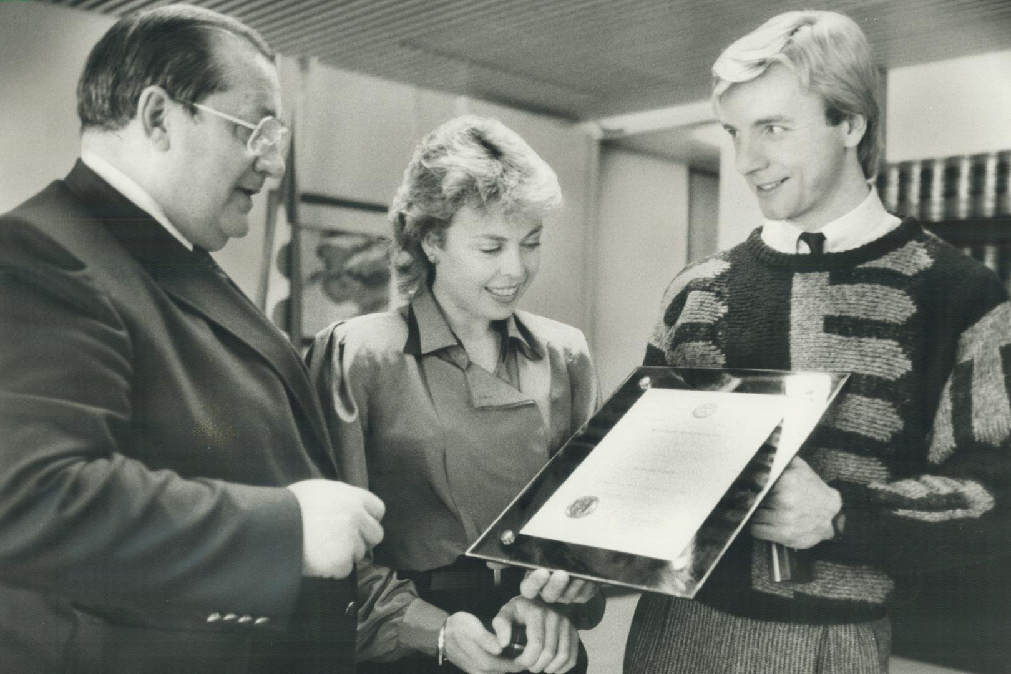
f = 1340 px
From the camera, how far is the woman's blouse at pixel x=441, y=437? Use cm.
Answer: ~155.4 centimetres
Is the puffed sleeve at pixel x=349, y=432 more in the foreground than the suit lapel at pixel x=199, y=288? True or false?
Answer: false
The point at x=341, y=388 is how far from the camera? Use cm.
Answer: ~154.8 centimetres
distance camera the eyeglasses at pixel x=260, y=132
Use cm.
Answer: ~132.8 centimetres
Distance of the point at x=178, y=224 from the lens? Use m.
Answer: ~1.326 metres
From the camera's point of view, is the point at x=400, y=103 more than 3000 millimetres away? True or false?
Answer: false
